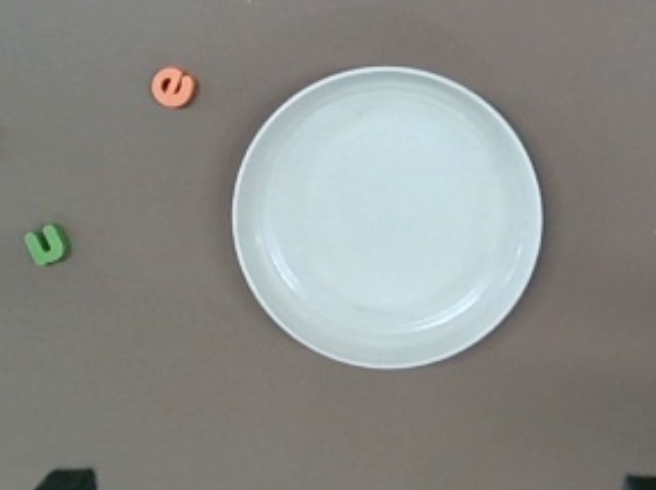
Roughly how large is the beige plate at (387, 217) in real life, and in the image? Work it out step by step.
Physical span ≈ 20.2 cm
Edges: (231, 218), (544, 218)
Apparent span = 544 - 231 = 313 px
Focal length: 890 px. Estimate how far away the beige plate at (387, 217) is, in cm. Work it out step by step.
Depth = focal length · physical span / apparent span = 890 · 20.2 / 313 = 57.4 cm
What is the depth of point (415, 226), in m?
0.59
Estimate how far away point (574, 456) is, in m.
0.62
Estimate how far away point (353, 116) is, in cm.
58.0
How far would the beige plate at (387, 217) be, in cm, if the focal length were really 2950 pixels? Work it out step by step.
Depth = focal length · physical span / apparent span = 2950 · 20.2 / 313 = 190.4 cm
